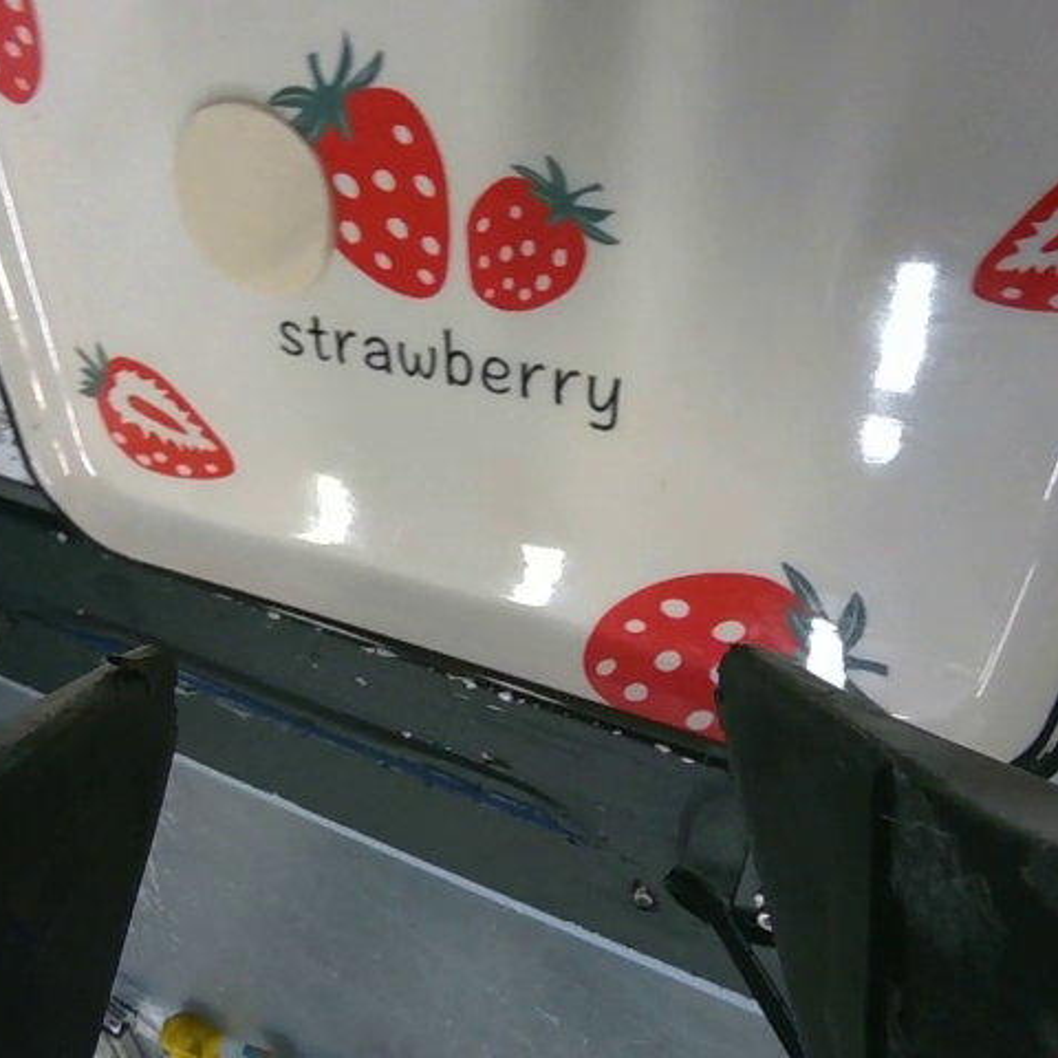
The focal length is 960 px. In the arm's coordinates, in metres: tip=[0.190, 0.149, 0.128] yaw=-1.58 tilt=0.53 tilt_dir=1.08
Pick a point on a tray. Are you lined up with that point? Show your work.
Tray: pixel (596, 340)
Where the gripper would land: (676, 351)
Error right in the image ≈ -0.020 m
Error up in the image ≈ -0.001 m
Image right, in the arm's axes = (cos(yaw), sin(yaw)) = (cos(-1.58), sin(-1.58)) = (-0.009, -1.000)
Image up, in the arm's axes = (-sin(yaw), cos(yaw)) = (1.000, -0.009)
Move = error right * image right + error up * image up = -0.020 * (-0.009, -1.000) + (-0.001) * (1.000, -0.009) = (-0.001, 0.020) m
Target = tip + move = (0.190, 0.149) + (-0.001, 0.020) = (0.189, 0.169) m
Length of the move = sqrt((-0.001)^2 + 0.020^2) = 0.02002 m
Lined up (within 0.02 m)? 0.02002 >= 0.02, so no
